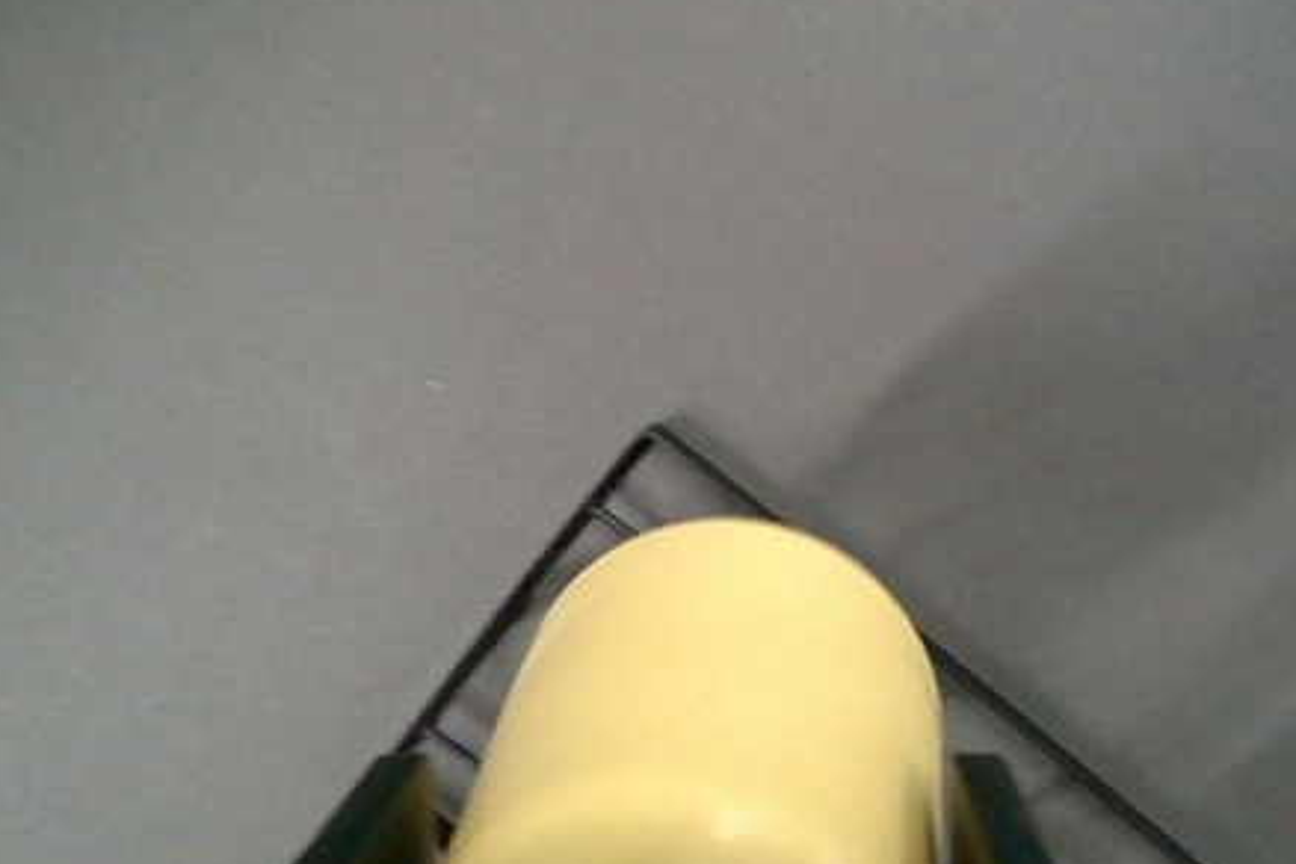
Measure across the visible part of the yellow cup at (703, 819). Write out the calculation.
Actual size ≈ 5.9 cm
Edge pixels: (463, 819), (936, 819)
Size in the image = 936 - 463 = 473 px
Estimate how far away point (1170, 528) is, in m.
0.30
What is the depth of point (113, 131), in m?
0.30
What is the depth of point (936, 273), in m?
0.30
